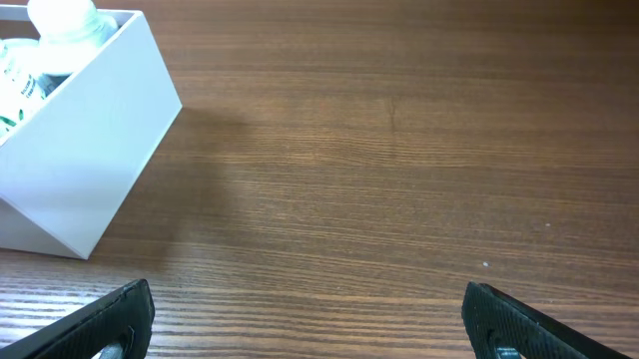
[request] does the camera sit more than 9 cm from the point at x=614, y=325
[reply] Yes.
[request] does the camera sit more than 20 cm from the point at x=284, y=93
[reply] Yes.
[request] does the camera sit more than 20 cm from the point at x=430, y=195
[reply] Yes.
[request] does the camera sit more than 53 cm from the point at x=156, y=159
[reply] No.
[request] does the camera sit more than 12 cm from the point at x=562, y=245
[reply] Yes.
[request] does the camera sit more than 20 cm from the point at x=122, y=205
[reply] Yes.
